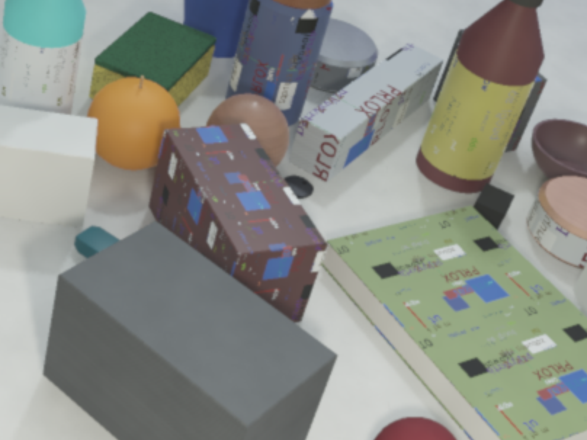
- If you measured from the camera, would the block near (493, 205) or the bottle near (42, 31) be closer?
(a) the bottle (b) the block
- (a) the bottle
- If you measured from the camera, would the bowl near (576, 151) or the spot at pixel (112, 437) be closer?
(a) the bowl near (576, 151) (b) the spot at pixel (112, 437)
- (b) the spot at pixel (112, 437)
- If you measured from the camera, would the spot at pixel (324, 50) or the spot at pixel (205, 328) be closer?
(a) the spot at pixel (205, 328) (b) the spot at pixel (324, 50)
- (a) the spot at pixel (205, 328)
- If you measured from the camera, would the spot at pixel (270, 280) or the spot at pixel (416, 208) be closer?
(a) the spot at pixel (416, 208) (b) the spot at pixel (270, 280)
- (b) the spot at pixel (270, 280)
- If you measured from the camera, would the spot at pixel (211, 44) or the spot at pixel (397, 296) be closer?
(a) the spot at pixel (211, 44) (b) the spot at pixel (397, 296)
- (b) the spot at pixel (397, 296)
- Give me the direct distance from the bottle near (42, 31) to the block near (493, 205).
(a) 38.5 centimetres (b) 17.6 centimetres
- (a) 38.5 centimetres
